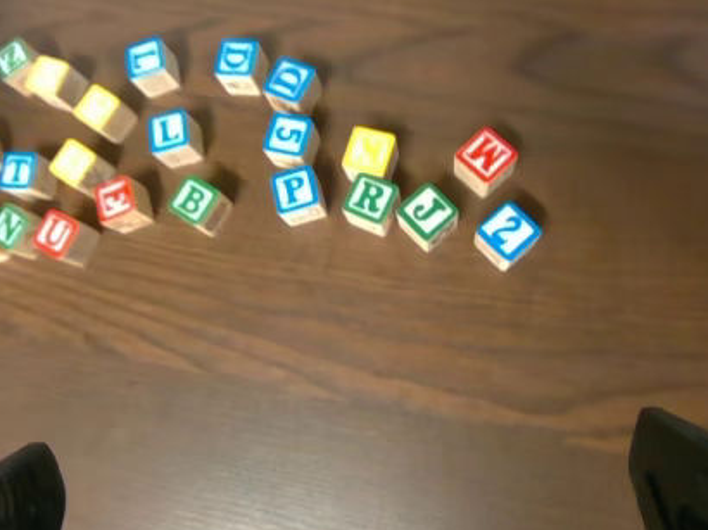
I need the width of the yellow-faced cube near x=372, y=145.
3.5 cm.

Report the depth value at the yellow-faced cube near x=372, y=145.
38.1 cm.

